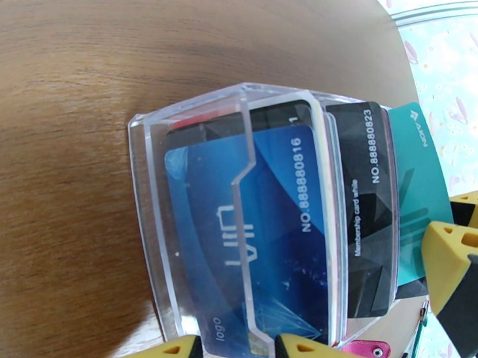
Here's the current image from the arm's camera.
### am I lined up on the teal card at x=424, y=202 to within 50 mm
no

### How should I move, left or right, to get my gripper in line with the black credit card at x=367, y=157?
Right, no doubt.

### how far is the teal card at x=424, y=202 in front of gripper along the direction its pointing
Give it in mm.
I'd say 35 mm.

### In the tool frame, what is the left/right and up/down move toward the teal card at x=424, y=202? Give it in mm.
Move the gripper 80 mm right and 38 mm up.

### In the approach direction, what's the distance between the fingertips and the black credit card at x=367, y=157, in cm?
Looks like 2.3 cm.

